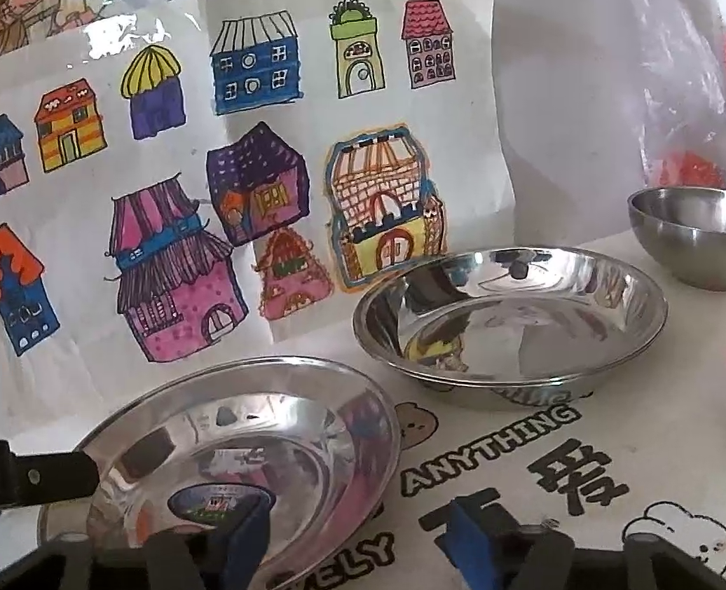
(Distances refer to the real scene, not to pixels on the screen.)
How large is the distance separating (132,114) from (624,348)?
0.292 metres

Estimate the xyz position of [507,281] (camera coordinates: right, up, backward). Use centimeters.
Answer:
(9.0, 1.0, -32.0)

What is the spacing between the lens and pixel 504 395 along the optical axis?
0.226m

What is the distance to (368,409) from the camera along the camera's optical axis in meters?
0.196

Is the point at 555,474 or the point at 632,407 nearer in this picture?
the point at 555,474

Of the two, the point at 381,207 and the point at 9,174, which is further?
the point at 381,207

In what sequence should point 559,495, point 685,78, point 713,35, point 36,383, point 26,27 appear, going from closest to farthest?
point 559,495 → point 26,27 → point 36,383 → point 685,78 → point 713,35

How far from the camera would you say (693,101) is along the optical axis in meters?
0.324

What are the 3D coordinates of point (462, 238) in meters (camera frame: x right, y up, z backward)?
(0.071, 0.042, -0.369)

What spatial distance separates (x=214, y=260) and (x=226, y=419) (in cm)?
13.1

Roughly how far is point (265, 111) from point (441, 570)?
270mm

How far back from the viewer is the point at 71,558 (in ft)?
0.223

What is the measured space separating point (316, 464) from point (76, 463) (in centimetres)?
9.2

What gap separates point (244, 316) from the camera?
1.104 ft

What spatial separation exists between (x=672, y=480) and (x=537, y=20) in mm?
343

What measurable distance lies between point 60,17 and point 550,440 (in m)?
0.349

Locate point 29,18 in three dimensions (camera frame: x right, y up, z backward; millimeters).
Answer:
(-195, 177, -232)

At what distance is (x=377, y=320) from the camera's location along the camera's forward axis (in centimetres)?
28.2

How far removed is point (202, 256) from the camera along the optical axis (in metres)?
0.313

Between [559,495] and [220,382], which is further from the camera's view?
[220,382]

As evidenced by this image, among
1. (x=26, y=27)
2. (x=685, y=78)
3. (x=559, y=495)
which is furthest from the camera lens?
(x=685, y=78)

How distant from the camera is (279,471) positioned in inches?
7.58

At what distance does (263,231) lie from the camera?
323 millimetres
